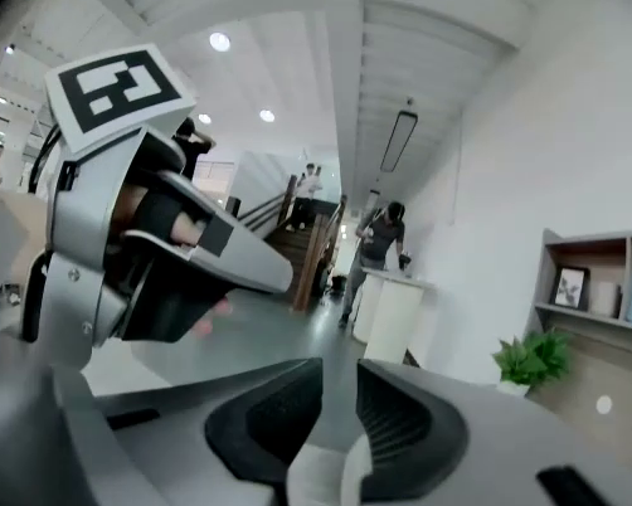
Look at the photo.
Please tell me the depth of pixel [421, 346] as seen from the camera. 129.6 cm
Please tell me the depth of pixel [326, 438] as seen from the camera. 57.5 cm
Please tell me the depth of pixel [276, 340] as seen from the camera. 141.9 cm
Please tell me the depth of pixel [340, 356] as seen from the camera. 136.3 cm
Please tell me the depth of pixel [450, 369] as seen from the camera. 83.7 cm
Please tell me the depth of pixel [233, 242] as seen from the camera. 9.8 cm
